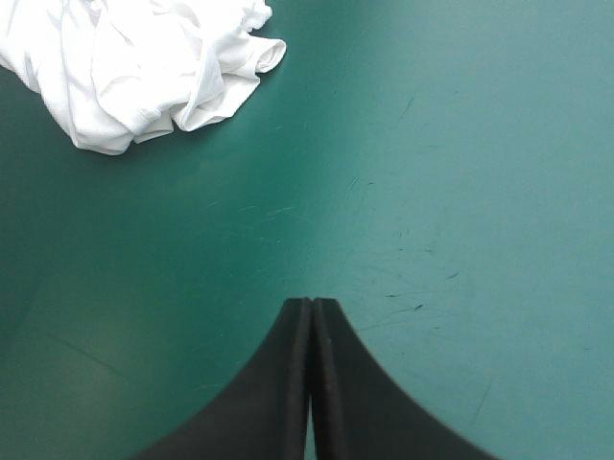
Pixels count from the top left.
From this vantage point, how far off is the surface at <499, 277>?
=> Close to 321 mm.
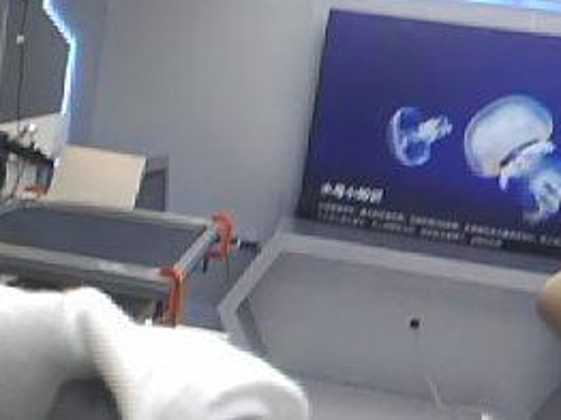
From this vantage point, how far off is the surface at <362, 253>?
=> Close to 4406 mm.
